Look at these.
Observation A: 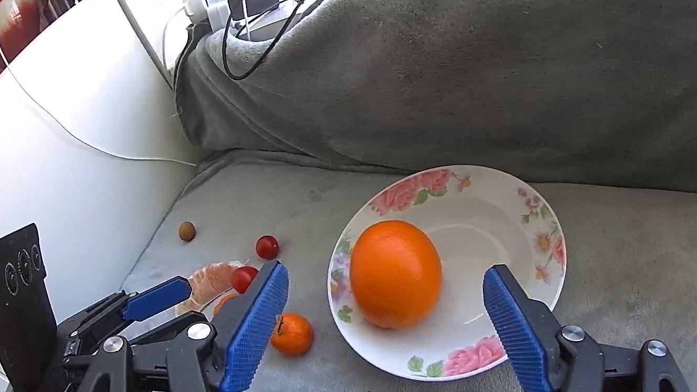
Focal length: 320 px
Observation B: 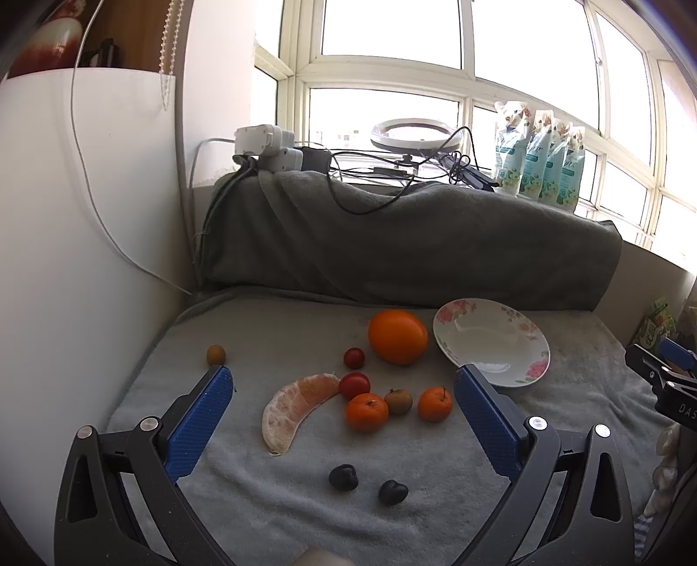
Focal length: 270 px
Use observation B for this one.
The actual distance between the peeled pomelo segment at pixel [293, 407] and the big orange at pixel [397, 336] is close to one hundred thirty-eight millimetres.
